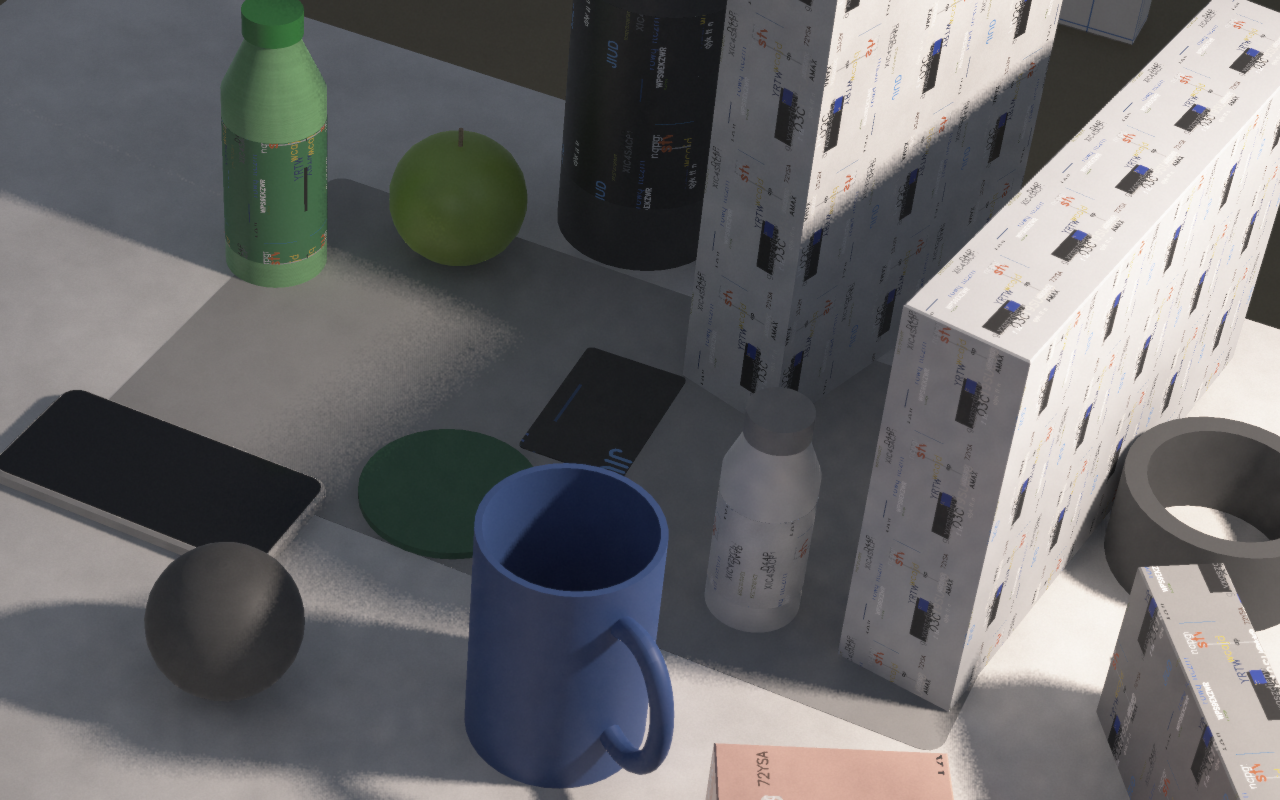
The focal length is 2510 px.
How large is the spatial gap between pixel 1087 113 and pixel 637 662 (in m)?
1.934

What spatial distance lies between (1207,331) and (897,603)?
0.250 meters

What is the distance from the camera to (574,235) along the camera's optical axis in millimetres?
1325

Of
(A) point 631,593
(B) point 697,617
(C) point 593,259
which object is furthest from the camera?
(C) point 593,259

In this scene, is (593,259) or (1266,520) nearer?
(1266,520)

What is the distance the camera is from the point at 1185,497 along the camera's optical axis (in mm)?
1208

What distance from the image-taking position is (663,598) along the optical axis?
1.134 meters

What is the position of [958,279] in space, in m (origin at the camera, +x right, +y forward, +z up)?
(0.127, 1.003, 0.048)

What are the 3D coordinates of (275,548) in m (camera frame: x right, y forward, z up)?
(-0.164, 1.128, -0.067)

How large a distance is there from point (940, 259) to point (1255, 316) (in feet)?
4.519

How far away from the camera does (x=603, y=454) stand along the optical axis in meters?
1.204

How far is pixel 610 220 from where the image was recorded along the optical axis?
130.2 cm

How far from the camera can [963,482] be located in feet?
3.341

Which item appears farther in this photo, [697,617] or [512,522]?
[697,617]

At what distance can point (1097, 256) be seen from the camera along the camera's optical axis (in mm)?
1022

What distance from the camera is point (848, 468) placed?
121.2 cm

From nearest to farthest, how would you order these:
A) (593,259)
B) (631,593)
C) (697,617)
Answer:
(631,593)
(697,617)
(593,259)

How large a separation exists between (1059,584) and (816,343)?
16.6 cm

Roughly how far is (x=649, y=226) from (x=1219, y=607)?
1.307 ft

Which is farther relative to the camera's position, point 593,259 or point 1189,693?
point 593,259

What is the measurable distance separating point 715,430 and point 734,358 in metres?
0.037

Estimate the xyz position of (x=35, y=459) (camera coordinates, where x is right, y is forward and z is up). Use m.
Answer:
(-0.279, 1.158, -0.027)

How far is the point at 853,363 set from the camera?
125.8 cm
